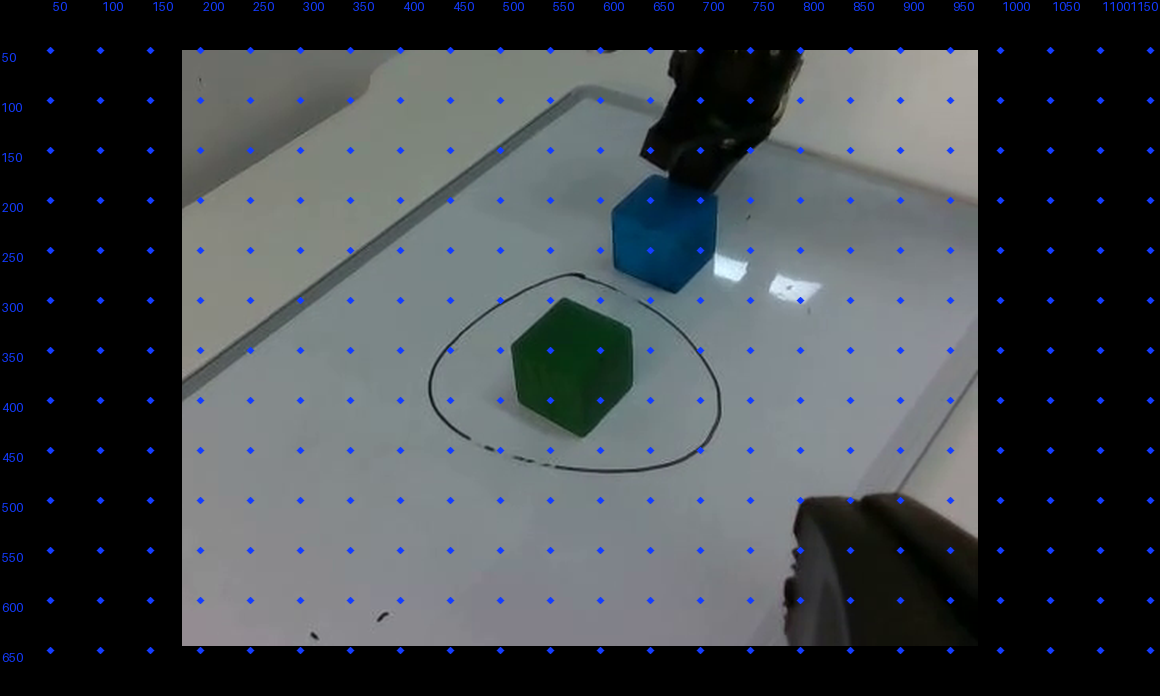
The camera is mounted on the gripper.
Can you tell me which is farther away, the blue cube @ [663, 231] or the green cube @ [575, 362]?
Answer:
blue cube
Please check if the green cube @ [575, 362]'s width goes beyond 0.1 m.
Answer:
No.
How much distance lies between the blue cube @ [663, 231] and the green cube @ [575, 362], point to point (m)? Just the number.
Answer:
0.129
